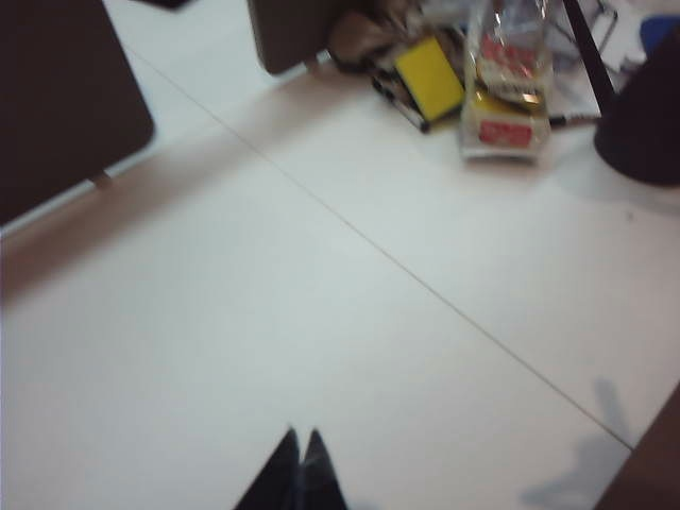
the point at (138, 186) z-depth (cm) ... 69.9
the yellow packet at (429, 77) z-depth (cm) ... 73.7
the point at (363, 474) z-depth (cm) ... 46.1
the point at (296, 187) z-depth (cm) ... 69.1
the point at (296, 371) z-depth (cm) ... 52.5
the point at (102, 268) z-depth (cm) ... 61.4
